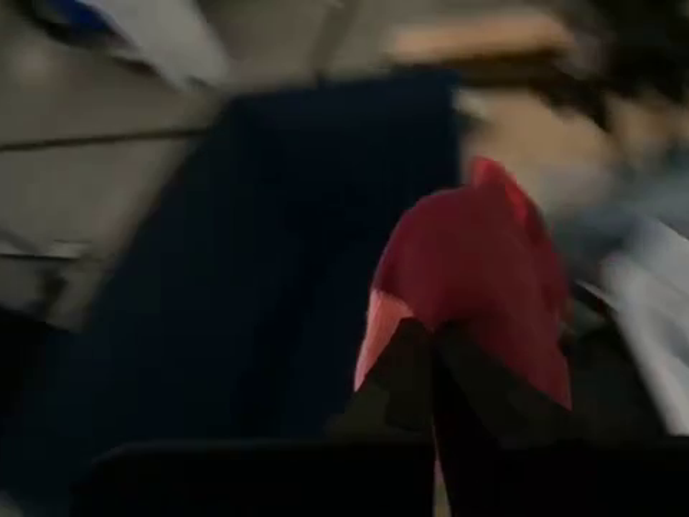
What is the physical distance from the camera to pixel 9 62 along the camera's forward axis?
4546 millimetres

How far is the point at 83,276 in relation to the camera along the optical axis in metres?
2.466

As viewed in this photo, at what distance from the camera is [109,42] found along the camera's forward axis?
3434 mm

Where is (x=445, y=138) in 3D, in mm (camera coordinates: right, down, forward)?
(89, -105, 404)

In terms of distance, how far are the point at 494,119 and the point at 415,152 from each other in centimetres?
25.6

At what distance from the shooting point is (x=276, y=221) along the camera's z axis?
0.522m

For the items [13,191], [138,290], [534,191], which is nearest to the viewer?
[138,290]

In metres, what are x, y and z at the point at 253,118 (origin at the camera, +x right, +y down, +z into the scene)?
(-0.090, -0.141, 0.482)

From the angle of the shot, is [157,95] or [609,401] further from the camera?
[157,95]

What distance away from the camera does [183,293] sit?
44.2cm

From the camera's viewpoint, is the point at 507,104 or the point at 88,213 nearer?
the point at 507,104

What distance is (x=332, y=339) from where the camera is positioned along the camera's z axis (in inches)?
21.14

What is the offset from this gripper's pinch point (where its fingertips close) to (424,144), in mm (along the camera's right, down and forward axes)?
(51, -124, 310)

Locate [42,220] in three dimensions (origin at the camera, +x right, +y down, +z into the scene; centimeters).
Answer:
(-176.5, -22.3, 292.0)

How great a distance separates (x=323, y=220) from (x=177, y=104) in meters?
2.758

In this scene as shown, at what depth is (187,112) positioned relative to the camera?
9.429 ft

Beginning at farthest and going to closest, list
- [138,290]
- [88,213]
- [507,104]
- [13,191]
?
[13,191] > [88,213] > [507,104] > [138,290]

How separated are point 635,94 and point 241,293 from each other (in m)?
0.445

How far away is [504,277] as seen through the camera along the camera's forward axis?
116mm

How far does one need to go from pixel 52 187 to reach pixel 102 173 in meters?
0.412

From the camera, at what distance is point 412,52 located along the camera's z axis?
32.59 inches

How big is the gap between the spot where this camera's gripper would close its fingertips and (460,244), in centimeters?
2.5

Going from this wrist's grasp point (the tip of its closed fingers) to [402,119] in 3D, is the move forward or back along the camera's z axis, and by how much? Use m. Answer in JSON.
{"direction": "forward", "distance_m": 0.301}

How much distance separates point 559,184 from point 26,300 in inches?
109.65

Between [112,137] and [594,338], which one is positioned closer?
[594,338]

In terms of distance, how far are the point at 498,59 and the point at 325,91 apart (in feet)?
1.388

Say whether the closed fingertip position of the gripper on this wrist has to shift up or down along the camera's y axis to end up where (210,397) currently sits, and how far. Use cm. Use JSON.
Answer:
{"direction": "down", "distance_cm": 11.2}
